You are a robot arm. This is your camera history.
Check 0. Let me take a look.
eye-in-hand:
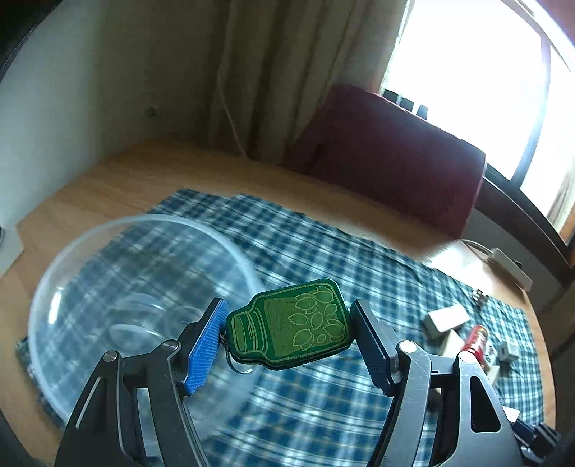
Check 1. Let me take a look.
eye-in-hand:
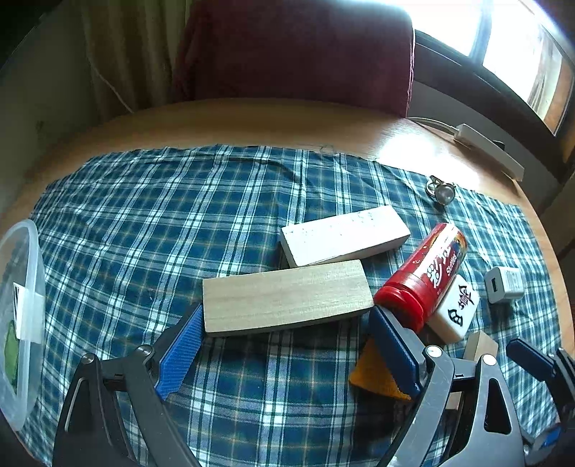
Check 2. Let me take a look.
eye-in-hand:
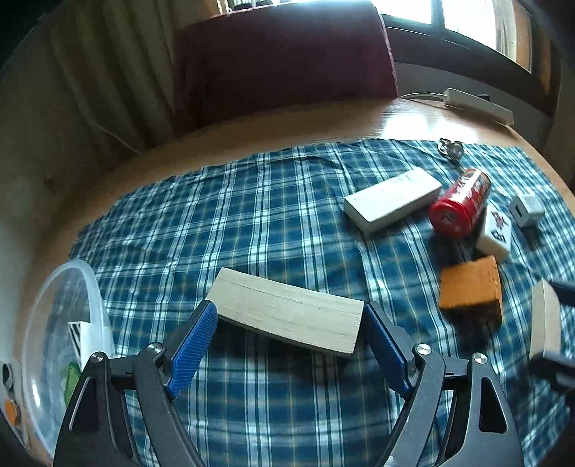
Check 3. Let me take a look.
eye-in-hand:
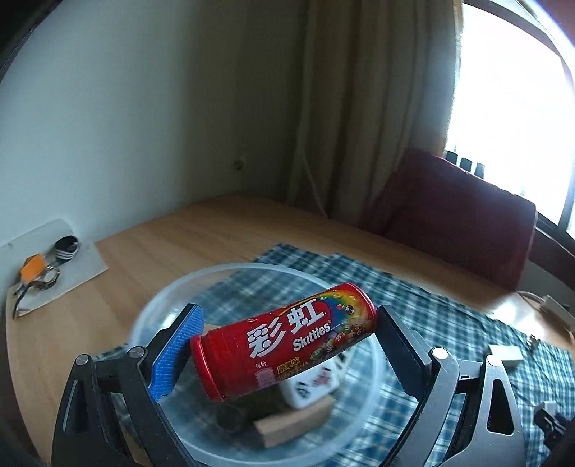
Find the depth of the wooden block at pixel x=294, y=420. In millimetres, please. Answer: Approx. 116 millimetres.
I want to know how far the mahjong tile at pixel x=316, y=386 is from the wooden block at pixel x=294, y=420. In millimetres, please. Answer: Approx. 30 millimetres.
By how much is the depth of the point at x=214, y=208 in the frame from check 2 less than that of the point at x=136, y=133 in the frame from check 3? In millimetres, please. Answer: 136 millimetres.
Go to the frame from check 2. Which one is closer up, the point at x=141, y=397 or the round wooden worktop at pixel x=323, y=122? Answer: The point at x=141, y=397.
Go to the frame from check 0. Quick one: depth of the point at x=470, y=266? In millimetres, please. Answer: Approx. 356 millimetres.
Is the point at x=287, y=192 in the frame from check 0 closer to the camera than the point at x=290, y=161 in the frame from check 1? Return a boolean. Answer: False
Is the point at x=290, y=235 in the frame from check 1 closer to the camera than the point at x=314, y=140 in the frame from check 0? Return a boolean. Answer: True
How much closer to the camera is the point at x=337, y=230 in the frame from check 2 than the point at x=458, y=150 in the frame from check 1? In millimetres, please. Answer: 128 millimetres.
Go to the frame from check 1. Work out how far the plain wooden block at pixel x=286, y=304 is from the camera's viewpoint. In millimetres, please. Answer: Approx. 106 millimetres.
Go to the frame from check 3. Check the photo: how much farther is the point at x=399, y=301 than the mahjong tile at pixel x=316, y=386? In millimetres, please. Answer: Approx. 160 millimetres.
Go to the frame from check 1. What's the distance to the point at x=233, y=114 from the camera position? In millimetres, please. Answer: Approx. 263 millimetres.
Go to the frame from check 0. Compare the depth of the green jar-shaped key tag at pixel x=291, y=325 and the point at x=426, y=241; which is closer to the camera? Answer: The green jar-shaped key tag at pixel x=291, y=325.
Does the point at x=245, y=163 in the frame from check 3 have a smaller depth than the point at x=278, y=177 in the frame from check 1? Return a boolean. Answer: False
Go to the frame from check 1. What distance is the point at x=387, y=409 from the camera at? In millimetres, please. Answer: Approx. 90 millimetres.
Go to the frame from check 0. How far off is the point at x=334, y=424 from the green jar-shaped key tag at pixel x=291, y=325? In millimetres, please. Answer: Approx. 109 millimetres.
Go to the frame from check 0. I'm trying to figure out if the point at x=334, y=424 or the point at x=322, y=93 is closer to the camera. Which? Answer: The point at x=334, y=424.
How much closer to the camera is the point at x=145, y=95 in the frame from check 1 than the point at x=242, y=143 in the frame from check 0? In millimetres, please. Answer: 213 millimetres.
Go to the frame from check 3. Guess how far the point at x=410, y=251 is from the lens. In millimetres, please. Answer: Approx. 451 millimetres.
